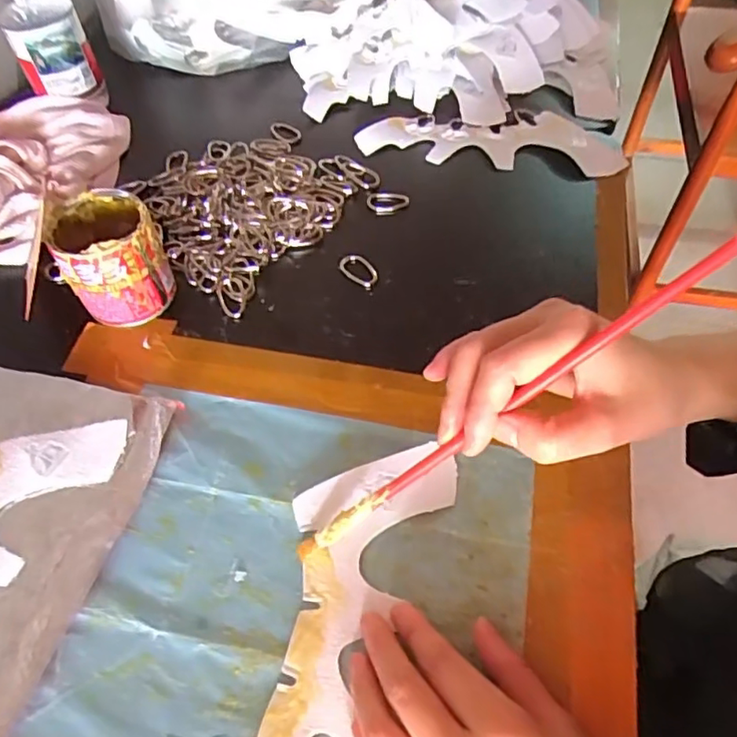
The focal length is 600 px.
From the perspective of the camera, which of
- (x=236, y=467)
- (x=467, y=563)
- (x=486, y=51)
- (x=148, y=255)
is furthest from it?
(x=486, y=51)

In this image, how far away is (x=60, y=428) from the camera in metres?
0.376

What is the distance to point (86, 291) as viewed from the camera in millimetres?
392

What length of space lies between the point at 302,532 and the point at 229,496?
0.161 ft

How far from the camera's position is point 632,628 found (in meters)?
0.304

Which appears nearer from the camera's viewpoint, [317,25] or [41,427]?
[41,427]

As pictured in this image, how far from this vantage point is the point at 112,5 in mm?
578

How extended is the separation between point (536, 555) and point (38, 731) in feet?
0.856

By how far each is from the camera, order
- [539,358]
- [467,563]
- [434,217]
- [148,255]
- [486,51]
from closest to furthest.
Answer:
1. [539,358]
2. [467,563]
3. [148,255]
4. [434,217]
5. [486,51]

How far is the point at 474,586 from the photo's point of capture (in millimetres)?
315

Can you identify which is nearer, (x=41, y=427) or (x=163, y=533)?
(x=163, y=533)

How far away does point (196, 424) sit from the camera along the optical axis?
0.376 m

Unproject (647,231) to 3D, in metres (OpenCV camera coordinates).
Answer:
(0.690, -0.340, 1.479)

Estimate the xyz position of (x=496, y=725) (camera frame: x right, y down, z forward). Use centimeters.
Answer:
(5.1, 14.1, 23.6)

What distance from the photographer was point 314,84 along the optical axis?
22.61 inches

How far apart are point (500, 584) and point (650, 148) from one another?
61.17 inches

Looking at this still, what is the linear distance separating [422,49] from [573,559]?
0.460m

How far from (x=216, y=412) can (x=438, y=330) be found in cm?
16.0

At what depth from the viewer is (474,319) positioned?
0.418 metres

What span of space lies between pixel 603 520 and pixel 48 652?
0.298m

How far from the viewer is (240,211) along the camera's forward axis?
462 mm

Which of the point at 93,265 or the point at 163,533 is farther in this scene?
the point at 93,265

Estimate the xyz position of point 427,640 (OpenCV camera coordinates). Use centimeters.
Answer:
(2.7, 12.6, 27.7)
